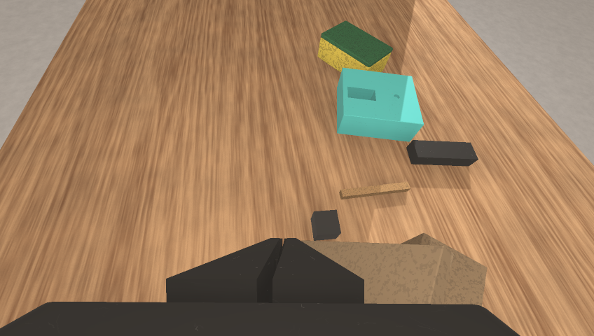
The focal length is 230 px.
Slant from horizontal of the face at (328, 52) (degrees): 90
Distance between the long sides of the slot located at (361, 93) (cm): 2
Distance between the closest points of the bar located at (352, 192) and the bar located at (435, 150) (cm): 3
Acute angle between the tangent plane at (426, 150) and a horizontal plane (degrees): 0
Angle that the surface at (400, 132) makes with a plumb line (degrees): 0
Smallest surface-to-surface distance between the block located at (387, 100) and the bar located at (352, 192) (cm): 7
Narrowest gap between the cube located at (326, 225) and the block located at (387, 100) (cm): 12
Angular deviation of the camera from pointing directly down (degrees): 30
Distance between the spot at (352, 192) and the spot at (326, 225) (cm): 6
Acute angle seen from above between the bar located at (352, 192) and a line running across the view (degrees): 9
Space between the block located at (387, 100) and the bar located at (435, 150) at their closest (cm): 1
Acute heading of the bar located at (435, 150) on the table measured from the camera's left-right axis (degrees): 0
